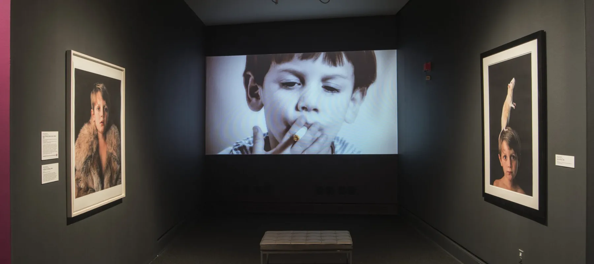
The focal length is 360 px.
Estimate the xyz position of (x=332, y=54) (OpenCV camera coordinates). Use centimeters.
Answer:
(55, -119, 556)

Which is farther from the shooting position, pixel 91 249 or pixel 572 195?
pixel 91 249

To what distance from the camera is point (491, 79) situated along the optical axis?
9.57ft

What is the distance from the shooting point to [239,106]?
5680mm

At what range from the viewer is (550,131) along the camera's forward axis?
7.54 ft

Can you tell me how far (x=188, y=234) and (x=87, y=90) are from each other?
8.64ft

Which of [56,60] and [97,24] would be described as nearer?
[56,60]

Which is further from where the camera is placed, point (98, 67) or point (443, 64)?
point (443, 64)

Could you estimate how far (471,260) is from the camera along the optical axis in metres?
3.28

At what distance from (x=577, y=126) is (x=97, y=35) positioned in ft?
10.6

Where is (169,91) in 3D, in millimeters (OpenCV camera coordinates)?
(-1477, -468, 4164)

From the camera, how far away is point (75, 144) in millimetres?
2344

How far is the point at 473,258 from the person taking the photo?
3252 millimetres

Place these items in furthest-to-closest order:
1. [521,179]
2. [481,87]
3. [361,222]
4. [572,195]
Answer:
[361,222] > [481,87] > [521,179] > [572,195]

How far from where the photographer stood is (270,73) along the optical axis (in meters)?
5.64

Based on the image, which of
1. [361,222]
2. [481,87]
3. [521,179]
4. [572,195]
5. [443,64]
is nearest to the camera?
[572,195]

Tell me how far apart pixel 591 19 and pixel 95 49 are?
319 cm

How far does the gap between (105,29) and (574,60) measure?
10.5ft

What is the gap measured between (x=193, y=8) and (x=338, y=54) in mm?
2217

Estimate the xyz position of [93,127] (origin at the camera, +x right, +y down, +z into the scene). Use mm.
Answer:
(-1453, -30, 2572)

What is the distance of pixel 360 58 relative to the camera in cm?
552

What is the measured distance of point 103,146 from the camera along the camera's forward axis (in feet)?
8.85

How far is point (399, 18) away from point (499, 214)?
3.46 meters
